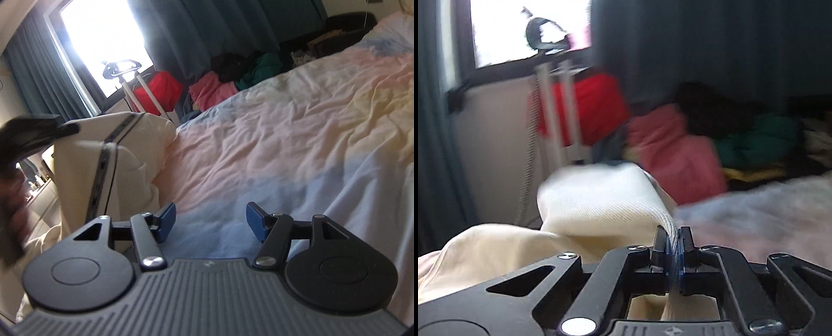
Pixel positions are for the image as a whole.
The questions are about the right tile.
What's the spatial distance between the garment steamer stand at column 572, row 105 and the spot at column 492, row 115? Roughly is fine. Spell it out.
Sixty-one centimetres.

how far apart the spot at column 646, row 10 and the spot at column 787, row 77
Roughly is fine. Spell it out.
Eighty-two centimetres.

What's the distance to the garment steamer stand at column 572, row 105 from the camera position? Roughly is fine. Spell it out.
One hundred seventeen centimetres.

